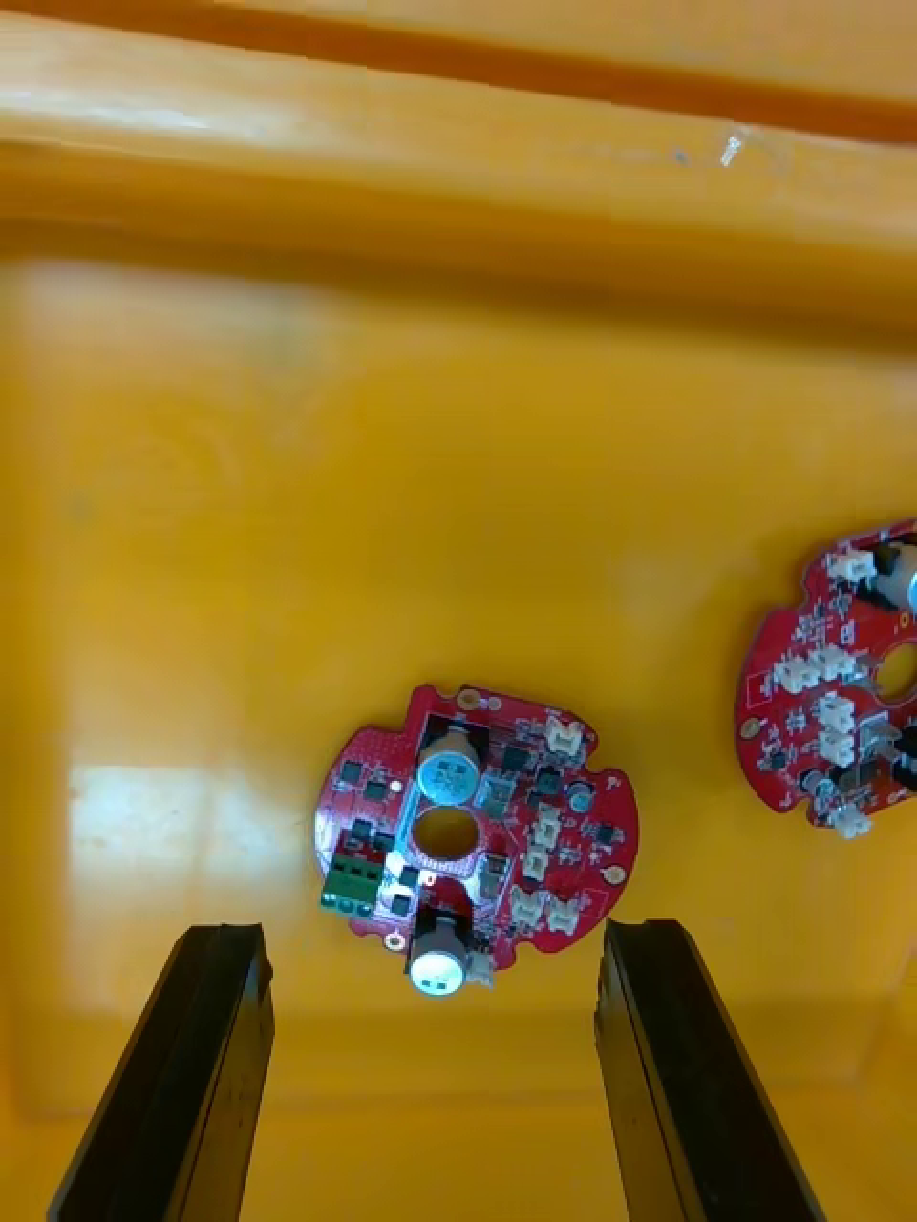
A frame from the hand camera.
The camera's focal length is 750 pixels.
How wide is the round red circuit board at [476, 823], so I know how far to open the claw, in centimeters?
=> 9.1 cm
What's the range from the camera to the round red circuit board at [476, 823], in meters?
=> 0.215 m
